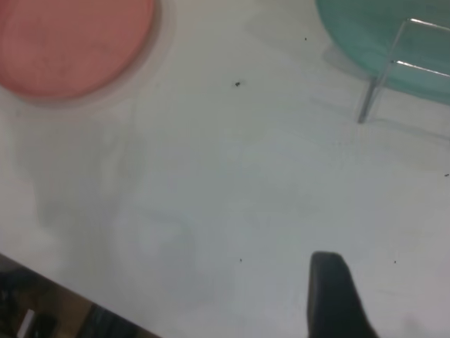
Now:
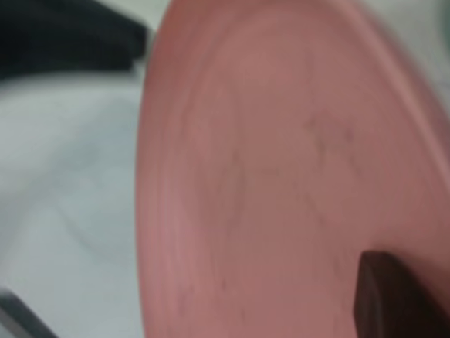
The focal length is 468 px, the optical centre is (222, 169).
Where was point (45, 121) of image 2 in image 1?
out of view
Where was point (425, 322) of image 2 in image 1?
on the gripper
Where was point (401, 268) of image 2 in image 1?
on the gripper
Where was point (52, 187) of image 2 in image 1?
out of view
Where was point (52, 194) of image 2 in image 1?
out of view
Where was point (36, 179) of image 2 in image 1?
out of view
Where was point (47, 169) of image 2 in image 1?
out of view
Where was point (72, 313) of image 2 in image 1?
out of view
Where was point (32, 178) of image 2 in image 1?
out of view
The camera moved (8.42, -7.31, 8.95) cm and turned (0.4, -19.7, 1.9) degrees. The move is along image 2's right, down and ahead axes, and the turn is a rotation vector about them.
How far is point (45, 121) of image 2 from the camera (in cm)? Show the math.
Match in image 1: out of view, so can't triangulate
Estimated depth ≈ 56.9 cm
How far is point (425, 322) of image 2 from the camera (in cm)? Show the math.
Match in image 1: it moves with the camera, so can't triangulate
Estimated depth ≈ 9.2 cm
